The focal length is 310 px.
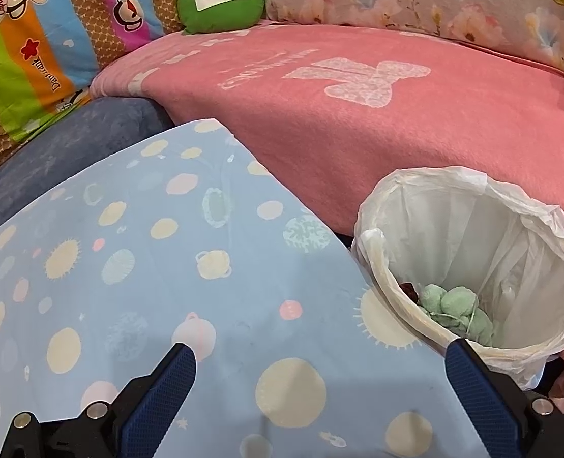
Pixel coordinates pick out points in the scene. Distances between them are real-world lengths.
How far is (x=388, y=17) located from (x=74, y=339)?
3.733 feet

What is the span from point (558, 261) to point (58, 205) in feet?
2.328

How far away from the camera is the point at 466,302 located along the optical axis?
1.165 feet

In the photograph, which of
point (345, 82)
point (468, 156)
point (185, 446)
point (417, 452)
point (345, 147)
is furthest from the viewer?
point (345, 82)

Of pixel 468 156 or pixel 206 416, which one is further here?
pixel 468 156

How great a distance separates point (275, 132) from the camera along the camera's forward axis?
1.676 ft

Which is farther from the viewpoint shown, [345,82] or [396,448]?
[345,82]

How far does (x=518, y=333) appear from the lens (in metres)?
0.293

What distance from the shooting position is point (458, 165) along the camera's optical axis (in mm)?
345

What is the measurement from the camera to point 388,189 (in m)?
0.324

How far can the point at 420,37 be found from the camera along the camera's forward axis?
29.42 inches

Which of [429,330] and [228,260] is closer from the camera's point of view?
[429,330]

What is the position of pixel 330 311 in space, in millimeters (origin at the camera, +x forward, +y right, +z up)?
(249, 39, -68)

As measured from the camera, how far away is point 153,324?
0.259m

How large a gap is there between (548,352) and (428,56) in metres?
0.690

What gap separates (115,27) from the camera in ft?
2.714

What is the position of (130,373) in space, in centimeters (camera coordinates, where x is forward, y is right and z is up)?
(22.7, -13.4, -12.0)

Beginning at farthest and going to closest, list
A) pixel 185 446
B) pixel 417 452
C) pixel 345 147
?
pixel 345 147 > pixel 185 446 > pixel 417 452

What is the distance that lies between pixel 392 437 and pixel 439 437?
35mm

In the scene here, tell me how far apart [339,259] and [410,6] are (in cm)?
93.6

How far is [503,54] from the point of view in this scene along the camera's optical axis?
651mm

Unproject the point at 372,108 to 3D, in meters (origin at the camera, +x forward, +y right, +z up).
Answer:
(0.416, 0.125, 0.176)

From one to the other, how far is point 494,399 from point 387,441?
14.9cm
